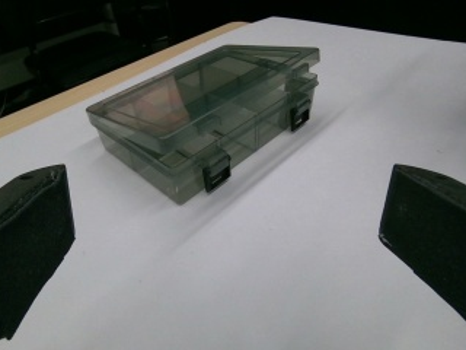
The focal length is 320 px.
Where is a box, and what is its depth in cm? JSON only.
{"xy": [200, 130], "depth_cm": 24.7}
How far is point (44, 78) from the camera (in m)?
1.105
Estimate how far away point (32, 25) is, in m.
0.957
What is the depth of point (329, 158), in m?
0.287
